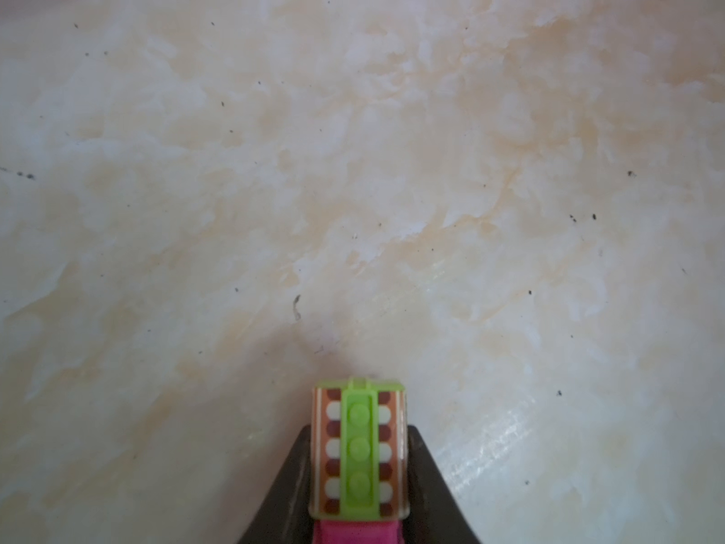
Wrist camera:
Query: Pick the farther one: pixel (644, 517) or pixel (365, 391).
[A] pixel (365, 391)
[B] pixel (644, 517)
Result: B
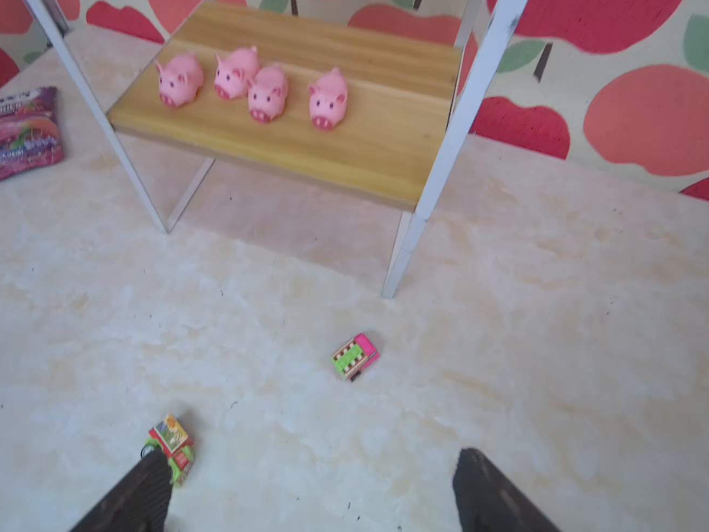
Query: Pick the farther one: pixel (584, 168) or pixel (102, 382).
[A] pixel (102, 382)
[B] pixel (584, 168)
Result: B
